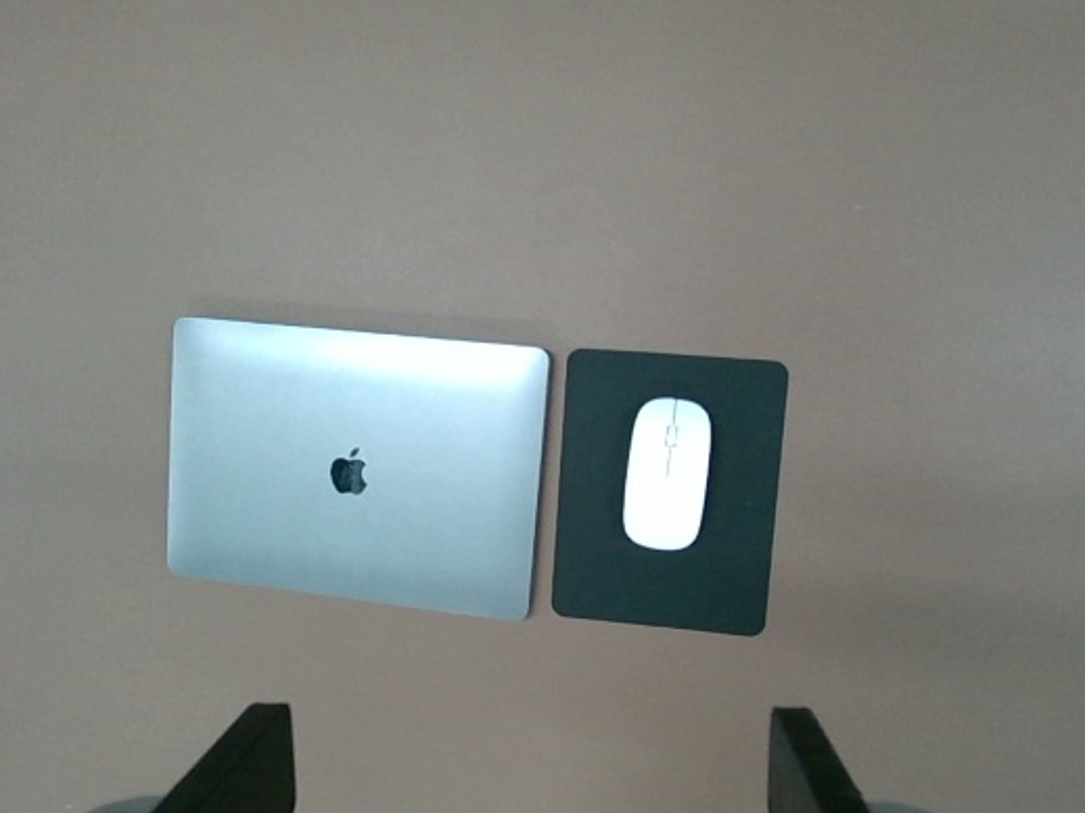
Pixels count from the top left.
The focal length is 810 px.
> If claim one is that the silver laptop is narrower than the white mouse and claim two is that the silver laptop is wider than the white mouse, which is mistaken, claim one or claim two?
Claim one.
> If someone blew on the silver laptop from the side facing away from the middle of the photo, which way would it drift in the image, left or right?
Right.
> If the silver laptop started tipping sideways toward the white mouse, which side of the silver laptop, right or left as the camera sees it, would need a brace?
Right.
> Which of the white mouse or the silver laptop would a compact lightbox more easily hold for photographing?
The white mouse.
